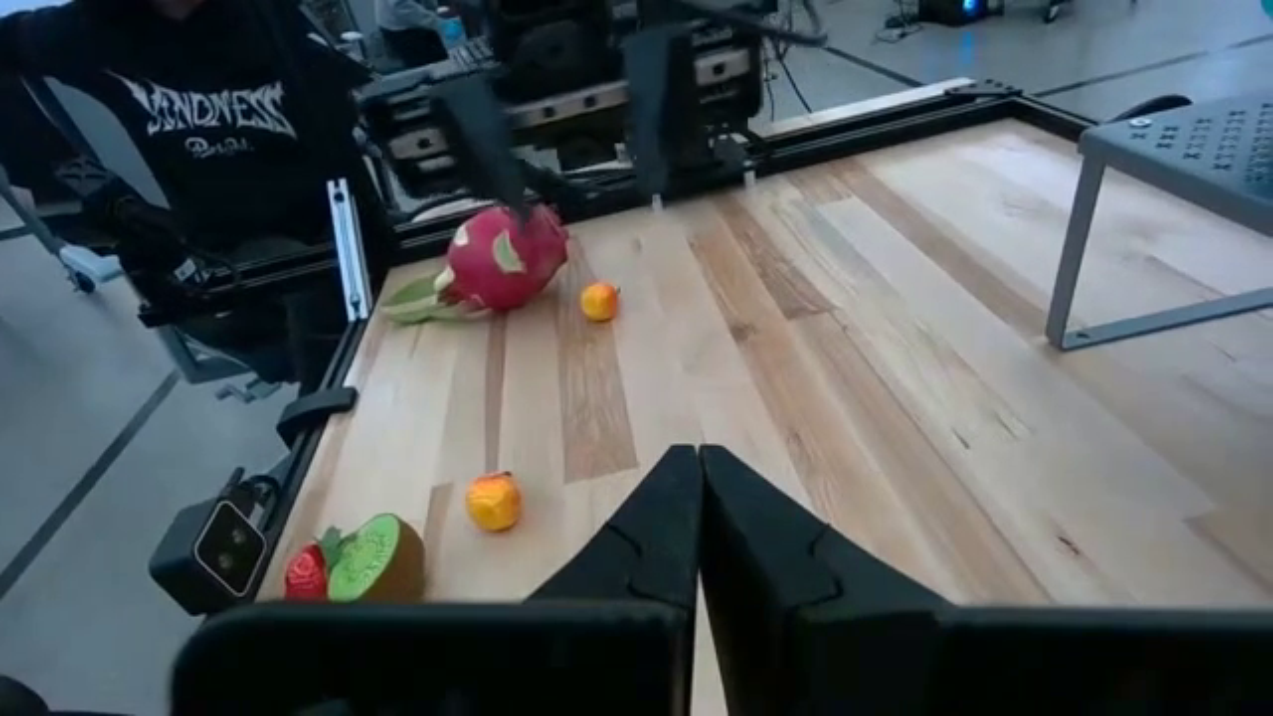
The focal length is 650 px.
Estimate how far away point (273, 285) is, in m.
0.73
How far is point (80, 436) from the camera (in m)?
2.33
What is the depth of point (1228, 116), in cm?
31.3
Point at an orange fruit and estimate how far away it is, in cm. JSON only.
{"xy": [599, 299], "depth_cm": 53.5}
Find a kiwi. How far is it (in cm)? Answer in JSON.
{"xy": [378, 569], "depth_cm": 32.4}
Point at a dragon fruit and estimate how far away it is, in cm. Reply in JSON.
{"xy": [506, 255], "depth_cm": 54.6}
